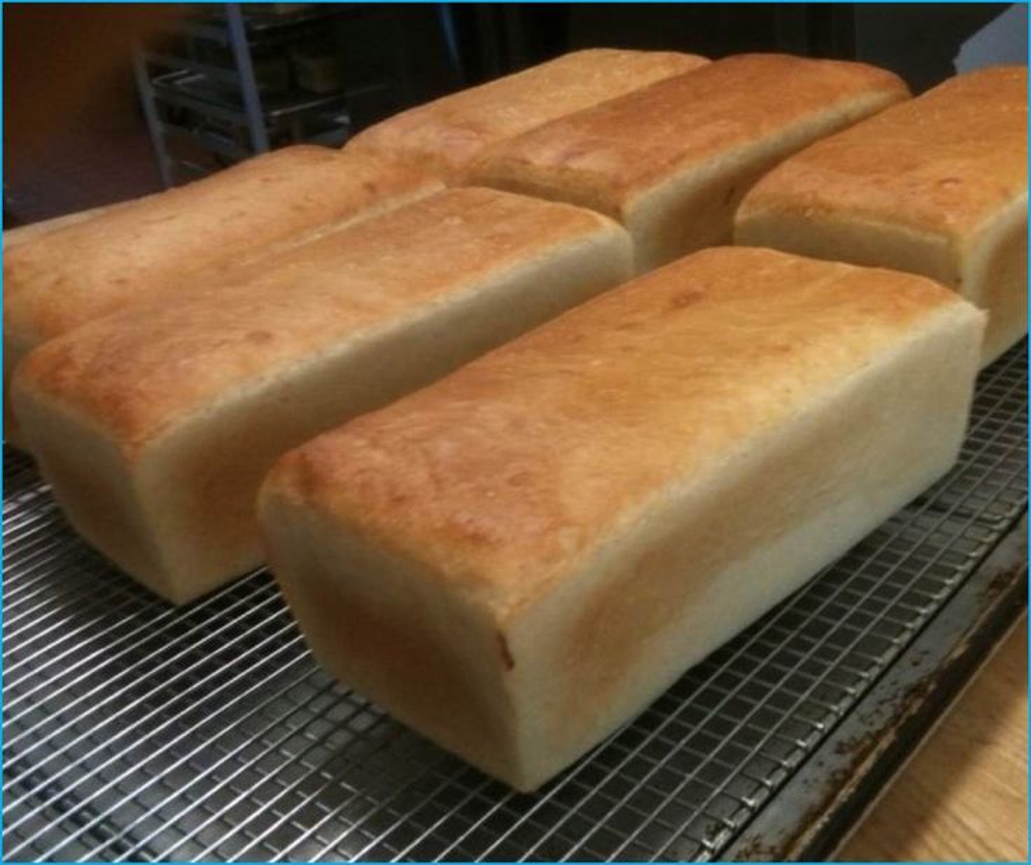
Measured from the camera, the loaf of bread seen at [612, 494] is 65.0 centimeters away.
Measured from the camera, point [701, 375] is 71.3 centimeters away.
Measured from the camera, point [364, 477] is 67.5 centimeters away.
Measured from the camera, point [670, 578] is 67.3 centimeters away.
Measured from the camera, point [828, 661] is 70.9 centimeters away.
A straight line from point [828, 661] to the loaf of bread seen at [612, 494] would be 12.5 centimeters long.
